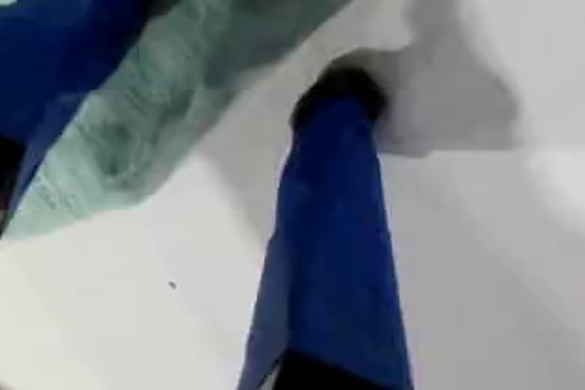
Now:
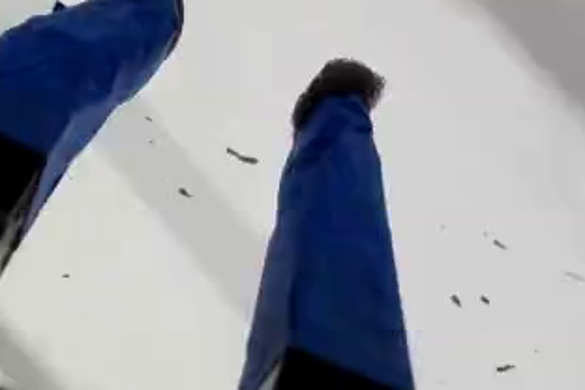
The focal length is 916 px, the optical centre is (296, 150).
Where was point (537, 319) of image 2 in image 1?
out of view
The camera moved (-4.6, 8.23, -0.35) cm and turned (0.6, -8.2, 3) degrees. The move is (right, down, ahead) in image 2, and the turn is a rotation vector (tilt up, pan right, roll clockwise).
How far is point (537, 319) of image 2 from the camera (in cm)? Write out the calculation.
Match in image 1: out of view, so can't triangulate
Depth ≈ 25.3 cm
